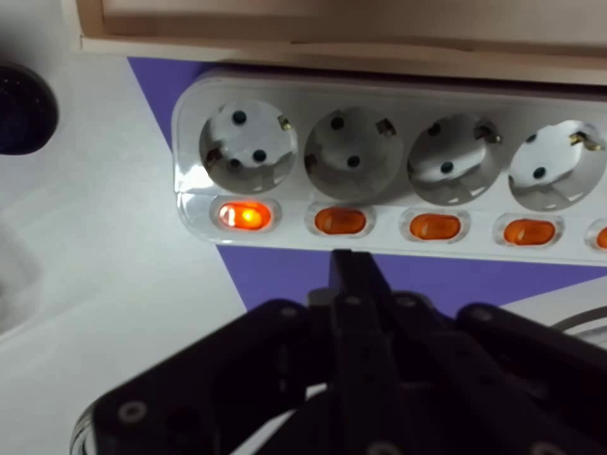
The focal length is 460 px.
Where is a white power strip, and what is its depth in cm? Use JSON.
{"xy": [474, 172], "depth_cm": 20.2}
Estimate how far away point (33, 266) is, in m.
0.257
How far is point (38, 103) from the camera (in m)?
0.211
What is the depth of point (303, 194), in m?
0.197
